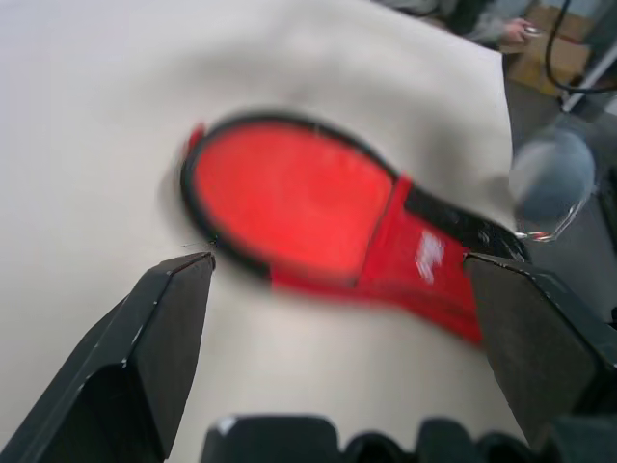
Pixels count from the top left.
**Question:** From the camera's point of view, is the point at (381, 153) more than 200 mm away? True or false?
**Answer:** true

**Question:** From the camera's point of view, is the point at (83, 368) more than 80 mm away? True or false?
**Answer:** false

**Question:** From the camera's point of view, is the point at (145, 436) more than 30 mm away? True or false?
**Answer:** true

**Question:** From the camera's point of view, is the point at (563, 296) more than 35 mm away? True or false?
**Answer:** true

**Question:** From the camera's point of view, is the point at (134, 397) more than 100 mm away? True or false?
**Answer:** false

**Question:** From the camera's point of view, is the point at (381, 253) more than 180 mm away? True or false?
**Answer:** true

